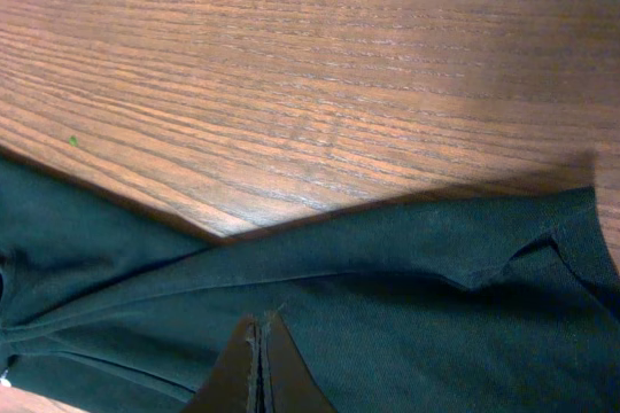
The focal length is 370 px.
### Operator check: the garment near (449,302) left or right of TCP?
right

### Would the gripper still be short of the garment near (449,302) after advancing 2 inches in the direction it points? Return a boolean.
True

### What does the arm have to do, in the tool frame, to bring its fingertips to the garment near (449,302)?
Right 4.1 inches, down 2.5 inches, forward 3.7 inches

